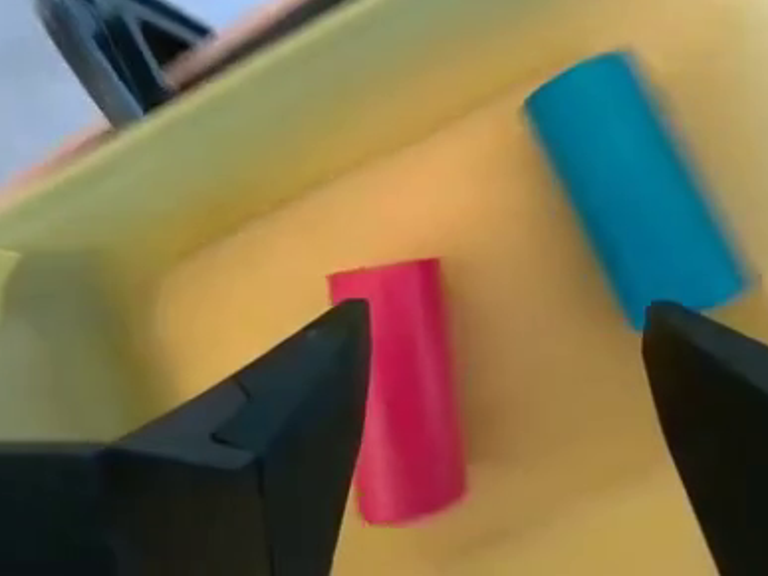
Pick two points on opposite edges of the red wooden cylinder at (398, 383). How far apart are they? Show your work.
Actual size ≈ 5.9 cm
Opposite edges: (383, 267), (416, 519)
Size in pixels = sqrt((416 - 383)^2 + (519 - 267)^2) = 254 px
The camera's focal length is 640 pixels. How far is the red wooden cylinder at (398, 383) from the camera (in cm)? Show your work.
Depth = focal length * actual size / size in pixels = 640 * 5.9 / 254 = 14.9 cm
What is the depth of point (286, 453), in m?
0.067
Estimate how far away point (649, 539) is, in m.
0.163
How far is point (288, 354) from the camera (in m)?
0.083
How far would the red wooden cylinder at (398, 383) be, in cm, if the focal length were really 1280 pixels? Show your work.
Depth = focal length * actual size / size in pixels = 1280 * 5.9 / 254 = 29.7 cm
